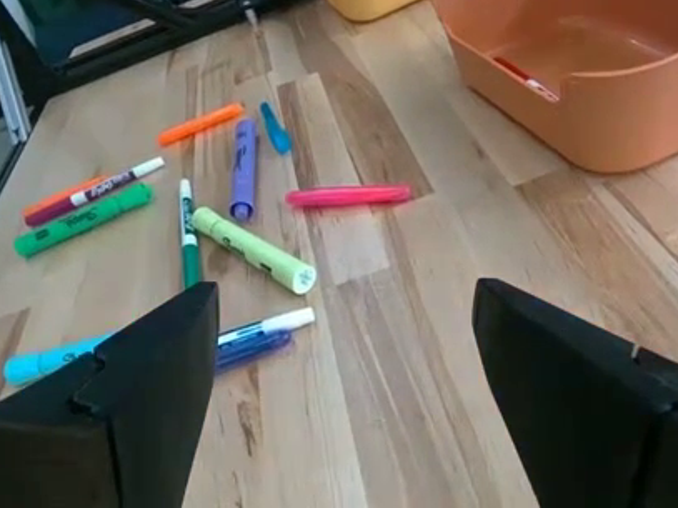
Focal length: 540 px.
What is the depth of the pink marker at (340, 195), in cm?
38.4
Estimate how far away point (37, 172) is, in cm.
58.7
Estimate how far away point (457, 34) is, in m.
0.434
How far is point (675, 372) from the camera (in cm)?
6.8
